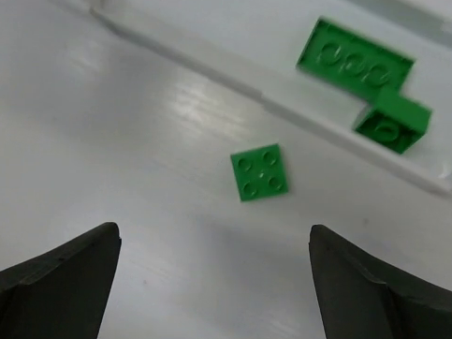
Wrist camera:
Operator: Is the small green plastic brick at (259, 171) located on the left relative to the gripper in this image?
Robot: No
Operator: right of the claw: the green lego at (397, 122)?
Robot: Yes
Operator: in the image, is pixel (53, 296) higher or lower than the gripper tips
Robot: Lower
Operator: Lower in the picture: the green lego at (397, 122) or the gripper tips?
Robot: The gripper tips
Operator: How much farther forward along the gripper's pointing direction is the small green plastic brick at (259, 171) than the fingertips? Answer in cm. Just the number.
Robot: 7.4
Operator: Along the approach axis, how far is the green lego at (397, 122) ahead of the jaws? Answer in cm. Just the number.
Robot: 7.8
